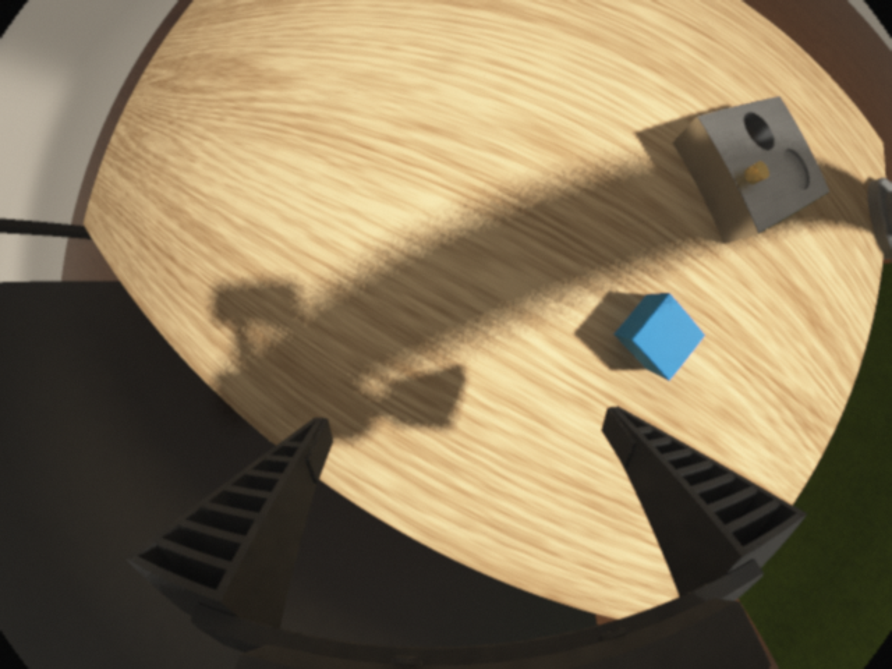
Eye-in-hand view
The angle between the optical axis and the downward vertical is 12 deg.
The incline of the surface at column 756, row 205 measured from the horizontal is 1 deg.
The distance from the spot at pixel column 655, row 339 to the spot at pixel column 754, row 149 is 152 mm.
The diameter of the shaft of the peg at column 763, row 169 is 11 mm.
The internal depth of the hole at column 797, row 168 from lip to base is 4 mm.
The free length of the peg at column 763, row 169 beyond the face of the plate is 14 mm.
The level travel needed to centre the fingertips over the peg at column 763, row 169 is 216 mm.
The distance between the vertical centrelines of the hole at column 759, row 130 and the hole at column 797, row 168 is 40 mm.
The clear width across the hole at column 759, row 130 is 30 mm.
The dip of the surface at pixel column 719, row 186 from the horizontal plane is 90 deg.
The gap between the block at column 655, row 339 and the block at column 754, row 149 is 74 mm.
